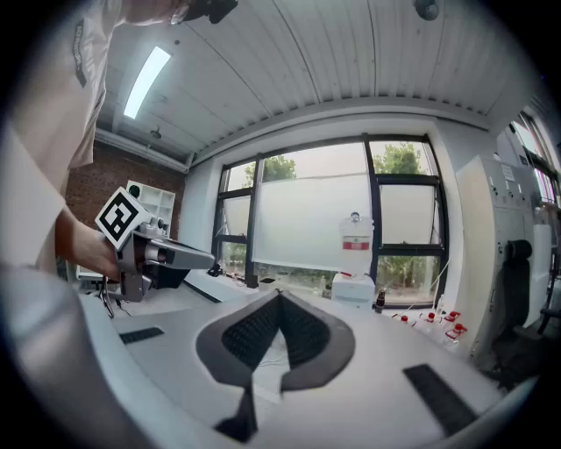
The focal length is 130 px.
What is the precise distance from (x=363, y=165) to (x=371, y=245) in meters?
1.189

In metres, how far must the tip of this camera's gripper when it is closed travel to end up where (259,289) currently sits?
1.618

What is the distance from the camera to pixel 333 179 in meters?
1.626

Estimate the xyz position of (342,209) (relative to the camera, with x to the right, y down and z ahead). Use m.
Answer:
(0.745, -0.195, 1.544)

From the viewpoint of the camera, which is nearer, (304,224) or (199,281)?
(304,224)

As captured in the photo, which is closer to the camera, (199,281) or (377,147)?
(377,147)

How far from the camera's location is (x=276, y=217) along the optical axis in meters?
1.921

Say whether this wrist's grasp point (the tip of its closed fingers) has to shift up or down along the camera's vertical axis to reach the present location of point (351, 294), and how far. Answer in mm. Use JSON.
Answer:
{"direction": "down", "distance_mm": 427}

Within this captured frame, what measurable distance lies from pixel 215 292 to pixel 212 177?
80.88 inches

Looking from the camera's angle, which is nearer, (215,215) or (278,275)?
(278,275)

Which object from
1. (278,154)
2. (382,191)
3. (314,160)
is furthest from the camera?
(278,154)

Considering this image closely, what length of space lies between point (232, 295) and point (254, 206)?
134.4 centimetres

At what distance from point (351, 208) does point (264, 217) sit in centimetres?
123.0

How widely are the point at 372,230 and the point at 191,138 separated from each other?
3.139 meters

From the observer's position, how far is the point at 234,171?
2504 mm

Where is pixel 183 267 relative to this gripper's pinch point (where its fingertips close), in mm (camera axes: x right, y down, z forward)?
(-142, 11, 62)

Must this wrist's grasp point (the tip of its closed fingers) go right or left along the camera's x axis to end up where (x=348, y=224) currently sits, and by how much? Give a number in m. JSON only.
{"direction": "right", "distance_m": 0.497}

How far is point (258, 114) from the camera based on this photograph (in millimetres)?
1614

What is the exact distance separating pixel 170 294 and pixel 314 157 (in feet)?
10.666

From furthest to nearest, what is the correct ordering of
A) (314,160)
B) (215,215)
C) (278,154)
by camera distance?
(215,215) > (278,154) > (314,160)

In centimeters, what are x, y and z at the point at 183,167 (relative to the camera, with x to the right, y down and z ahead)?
(-219.0, -127.1, 241.1)

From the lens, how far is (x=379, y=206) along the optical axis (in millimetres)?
1277

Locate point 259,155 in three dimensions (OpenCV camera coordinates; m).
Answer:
(-0.400, -1.208, 2.129)

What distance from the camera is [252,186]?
218.8 centimetres

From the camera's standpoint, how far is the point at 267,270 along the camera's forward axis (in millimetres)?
1953

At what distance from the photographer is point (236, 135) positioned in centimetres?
192.6

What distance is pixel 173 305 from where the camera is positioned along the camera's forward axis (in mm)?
1434
